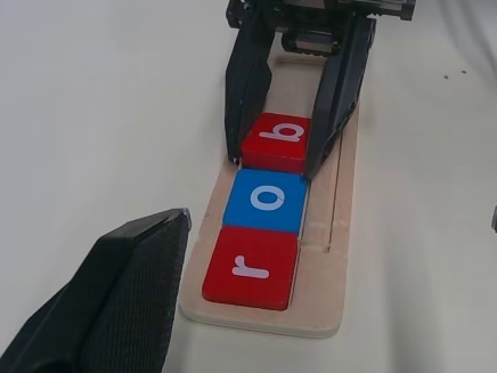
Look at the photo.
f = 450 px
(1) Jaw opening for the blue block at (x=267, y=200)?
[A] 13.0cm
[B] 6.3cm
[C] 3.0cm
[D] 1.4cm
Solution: C
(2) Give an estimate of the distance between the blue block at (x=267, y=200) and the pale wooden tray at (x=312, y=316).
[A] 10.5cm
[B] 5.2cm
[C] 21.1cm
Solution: B
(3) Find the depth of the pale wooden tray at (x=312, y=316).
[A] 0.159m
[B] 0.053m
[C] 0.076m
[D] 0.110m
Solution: A
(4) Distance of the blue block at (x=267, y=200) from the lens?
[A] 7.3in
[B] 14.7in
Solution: A
